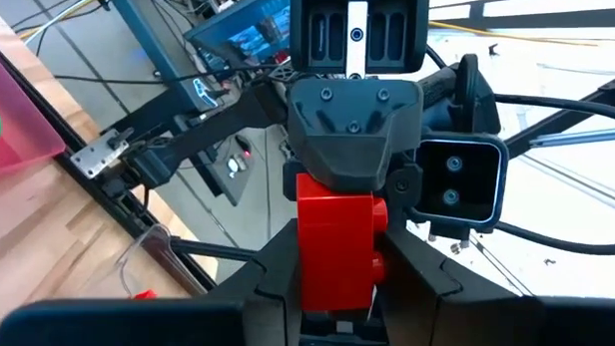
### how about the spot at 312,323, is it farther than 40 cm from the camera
No.

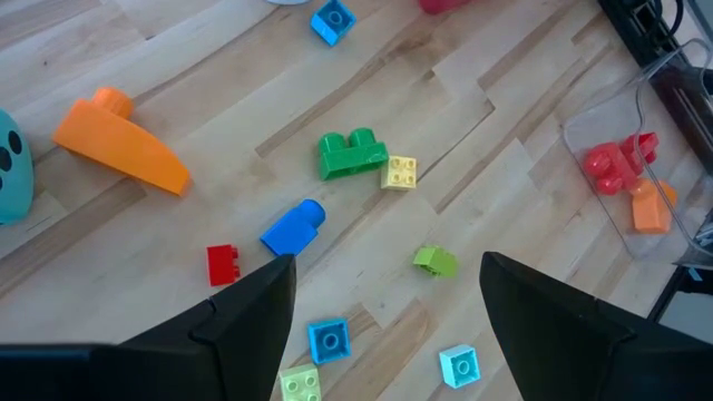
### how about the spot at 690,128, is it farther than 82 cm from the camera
No.

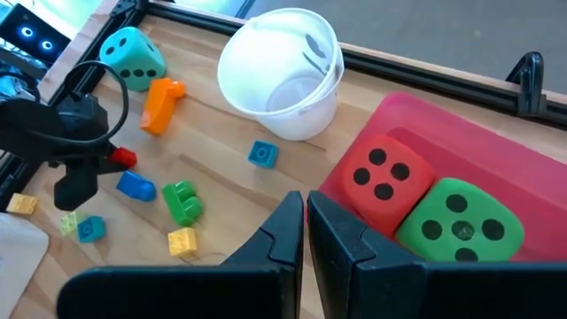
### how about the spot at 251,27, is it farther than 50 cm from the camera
No.

